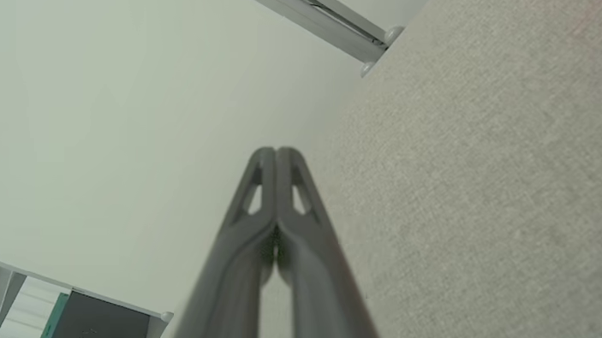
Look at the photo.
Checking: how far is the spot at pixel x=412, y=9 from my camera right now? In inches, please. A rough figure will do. About 27 in
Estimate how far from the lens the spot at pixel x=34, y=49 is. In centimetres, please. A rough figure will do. About 69 cm
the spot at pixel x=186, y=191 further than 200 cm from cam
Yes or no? No
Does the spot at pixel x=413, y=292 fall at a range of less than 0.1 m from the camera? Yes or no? No
